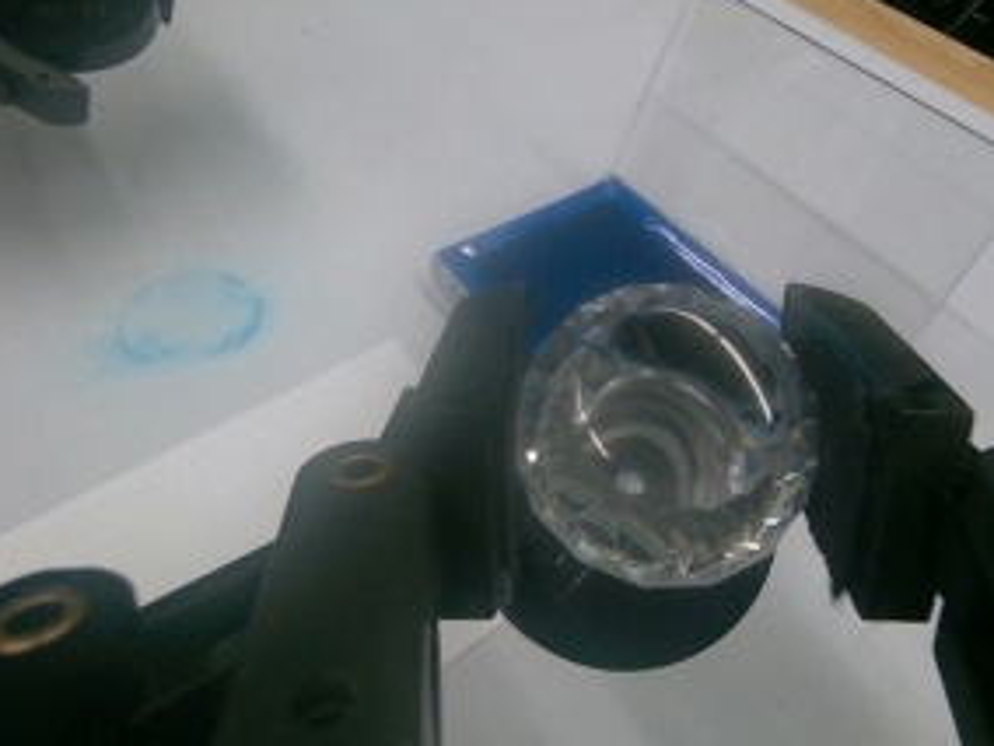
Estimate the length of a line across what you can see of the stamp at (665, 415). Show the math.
True size ≈ 3.5 cm
Endpoints: (665, 285), (665, 586)
Apparent size = 586 − 285 = 301 px
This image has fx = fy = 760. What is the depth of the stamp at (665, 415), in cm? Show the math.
Distance from the camera = focal length × true size ÷ apparent size = 760 × 3.5 ÷ 301 = 8.8 cm
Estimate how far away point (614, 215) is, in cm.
30.2
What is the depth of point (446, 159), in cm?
34.1
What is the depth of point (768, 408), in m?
0.09
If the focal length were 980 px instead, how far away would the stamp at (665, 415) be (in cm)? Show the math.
Distance from the camera = focal length × true size ÷ apparent size = 980 × 3.5 ÷ 301 = 11.4 cm
